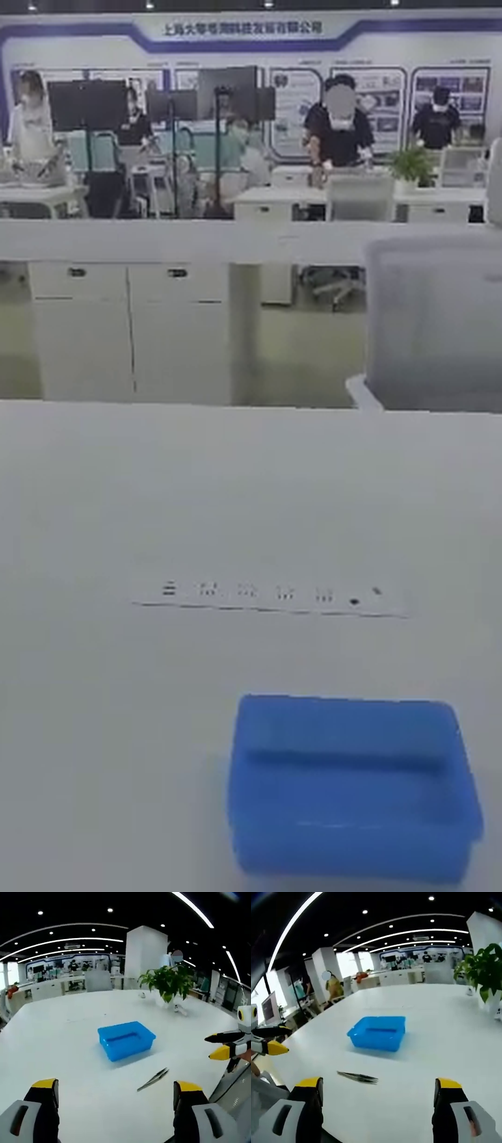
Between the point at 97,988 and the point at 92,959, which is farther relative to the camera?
the point at 92,959

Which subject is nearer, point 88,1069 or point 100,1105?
point 100,1105

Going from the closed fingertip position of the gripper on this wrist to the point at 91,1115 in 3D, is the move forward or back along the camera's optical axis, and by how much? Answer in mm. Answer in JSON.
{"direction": "forward", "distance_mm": 44}

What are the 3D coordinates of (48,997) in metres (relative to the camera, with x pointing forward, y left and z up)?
(2.088, 1.756, 0.502)

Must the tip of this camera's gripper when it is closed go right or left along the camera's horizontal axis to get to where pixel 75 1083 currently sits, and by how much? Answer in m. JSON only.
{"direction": "left", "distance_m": 0.121}

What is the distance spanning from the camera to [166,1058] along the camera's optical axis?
1.094 feet

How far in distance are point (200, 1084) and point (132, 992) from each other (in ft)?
3.25

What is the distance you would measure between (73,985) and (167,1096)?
4782mm

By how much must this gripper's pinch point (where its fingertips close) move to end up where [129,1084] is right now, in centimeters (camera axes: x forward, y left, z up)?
(13.1, -1.8, -9.8)

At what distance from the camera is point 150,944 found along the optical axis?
264.8 cm

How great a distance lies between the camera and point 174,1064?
12.12 inches

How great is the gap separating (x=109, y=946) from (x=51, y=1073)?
5.77 meters

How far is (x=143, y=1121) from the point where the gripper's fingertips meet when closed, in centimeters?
15.8

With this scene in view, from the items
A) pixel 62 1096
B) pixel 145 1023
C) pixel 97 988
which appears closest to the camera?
pixel 62 1096

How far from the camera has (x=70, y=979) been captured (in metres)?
2.44

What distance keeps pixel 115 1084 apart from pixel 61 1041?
0.877ft

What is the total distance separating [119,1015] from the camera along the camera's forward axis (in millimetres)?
602

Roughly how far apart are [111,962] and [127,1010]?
200.04 inches

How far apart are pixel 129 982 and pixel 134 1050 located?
3.37 m

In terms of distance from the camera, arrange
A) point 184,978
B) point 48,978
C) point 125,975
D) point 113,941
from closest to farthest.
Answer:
1. point 184,978
2. point 125,975
3. point 48,978
4. point 113,941

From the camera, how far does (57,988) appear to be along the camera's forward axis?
2.12 metres

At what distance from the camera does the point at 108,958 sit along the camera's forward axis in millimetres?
4866

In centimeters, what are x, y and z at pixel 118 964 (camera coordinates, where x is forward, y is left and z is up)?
(503.0, 33.3, 261.5)

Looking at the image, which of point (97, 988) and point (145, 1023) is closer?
point (145, 1023)

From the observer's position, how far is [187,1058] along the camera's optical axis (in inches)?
13.13

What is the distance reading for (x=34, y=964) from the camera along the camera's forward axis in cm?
359.4

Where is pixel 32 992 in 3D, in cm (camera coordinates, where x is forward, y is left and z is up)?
(182.1, 211.9, 65.7)
